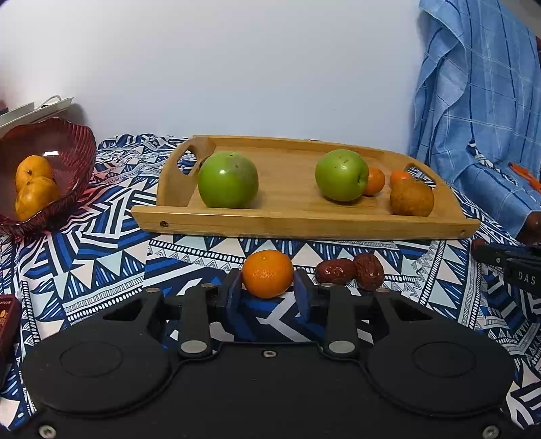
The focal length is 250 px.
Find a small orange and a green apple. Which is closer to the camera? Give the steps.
Small orange: pixel (267, 270), depth ≈ 15.0 cm
Green apple: pixel (340, 171), depth ≈ 24.4 cm
Depths: 15.0 < 24.4
Closer: small orange
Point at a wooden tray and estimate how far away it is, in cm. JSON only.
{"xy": [310, 214], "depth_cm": 21.1}
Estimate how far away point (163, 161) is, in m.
0.38
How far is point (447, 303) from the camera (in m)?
0.17
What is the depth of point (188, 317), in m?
0.08
